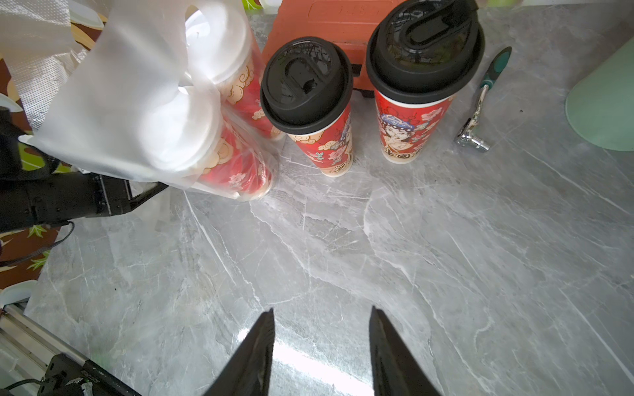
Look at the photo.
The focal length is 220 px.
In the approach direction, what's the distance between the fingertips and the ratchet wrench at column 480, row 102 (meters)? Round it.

0.27 m

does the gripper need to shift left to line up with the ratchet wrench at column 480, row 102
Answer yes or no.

No

